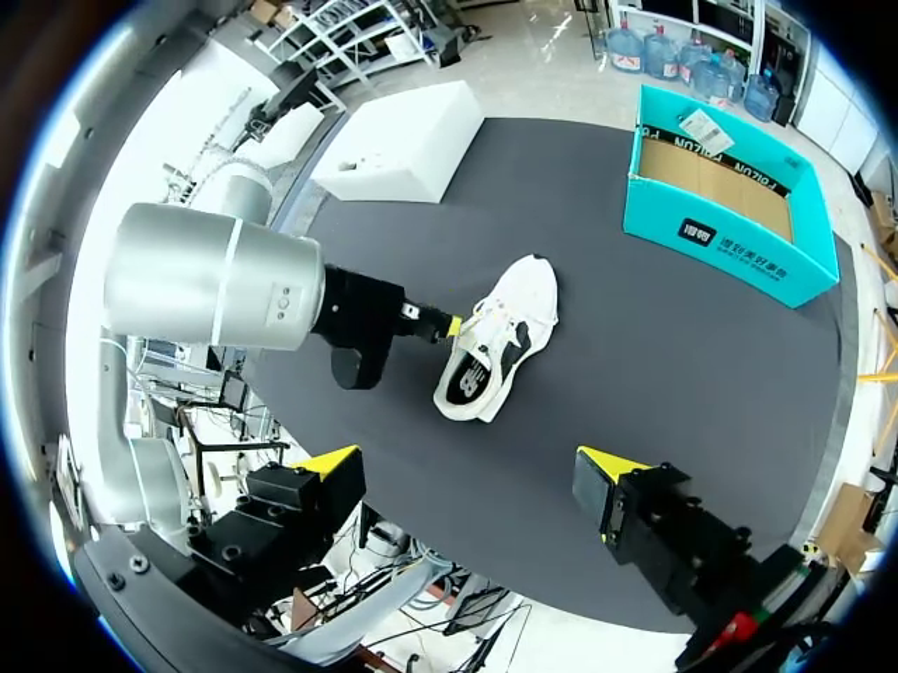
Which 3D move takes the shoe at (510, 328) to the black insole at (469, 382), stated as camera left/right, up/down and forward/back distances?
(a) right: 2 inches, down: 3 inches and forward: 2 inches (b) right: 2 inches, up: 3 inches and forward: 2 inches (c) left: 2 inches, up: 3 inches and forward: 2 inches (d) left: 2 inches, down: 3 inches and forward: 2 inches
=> (d)
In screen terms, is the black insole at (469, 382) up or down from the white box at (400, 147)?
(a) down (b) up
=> (a)
